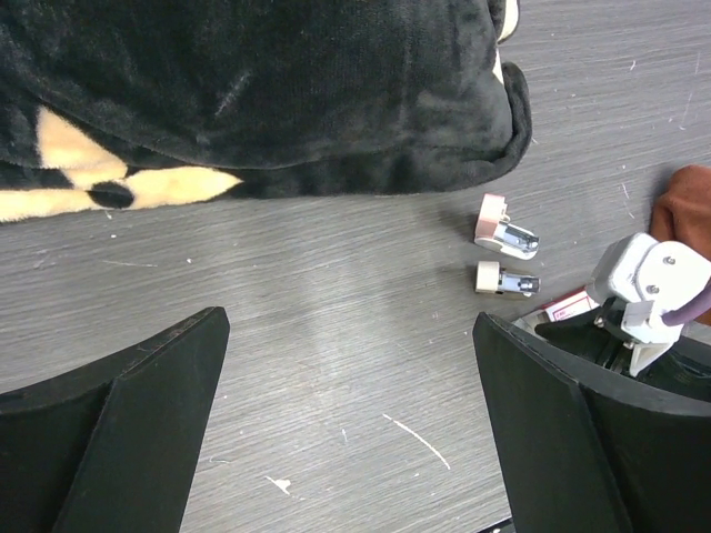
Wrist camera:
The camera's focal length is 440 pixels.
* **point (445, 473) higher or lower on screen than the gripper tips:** lower
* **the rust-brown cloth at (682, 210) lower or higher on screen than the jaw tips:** higher
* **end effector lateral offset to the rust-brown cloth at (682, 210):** 32.5 cm to the right
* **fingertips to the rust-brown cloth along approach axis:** 23.5 cm
